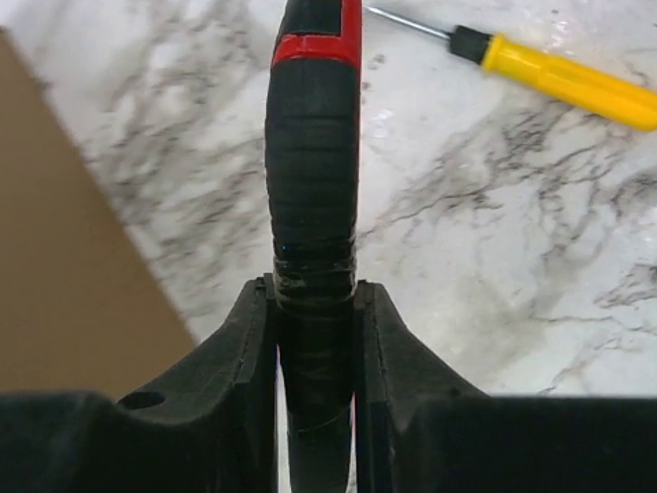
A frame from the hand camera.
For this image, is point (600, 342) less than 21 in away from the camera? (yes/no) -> yes
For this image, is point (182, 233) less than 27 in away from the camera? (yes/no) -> yes
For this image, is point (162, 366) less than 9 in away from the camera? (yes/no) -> no
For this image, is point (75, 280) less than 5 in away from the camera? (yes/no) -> no
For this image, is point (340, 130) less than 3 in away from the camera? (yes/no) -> no
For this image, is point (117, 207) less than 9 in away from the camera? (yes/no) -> no
